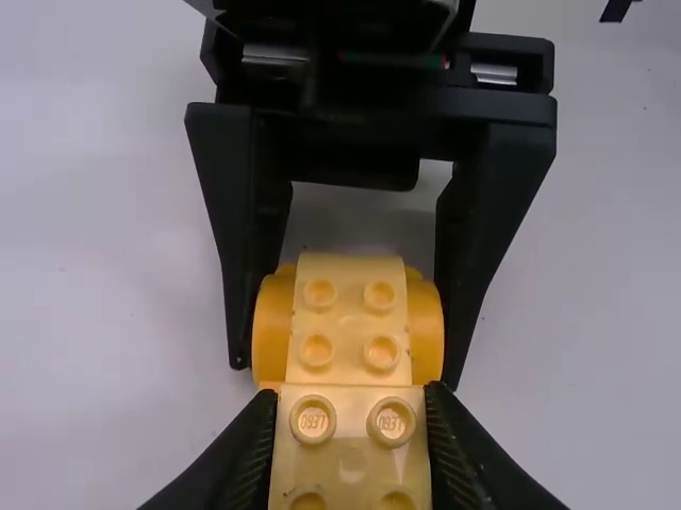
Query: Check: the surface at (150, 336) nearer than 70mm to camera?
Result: No
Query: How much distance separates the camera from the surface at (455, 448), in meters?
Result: 0.067m
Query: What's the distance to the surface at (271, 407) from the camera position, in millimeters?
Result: 83mm
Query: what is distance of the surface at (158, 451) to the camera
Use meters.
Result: 0.128m
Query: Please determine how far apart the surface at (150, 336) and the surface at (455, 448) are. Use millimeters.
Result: 122mm
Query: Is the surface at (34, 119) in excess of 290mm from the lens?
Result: No
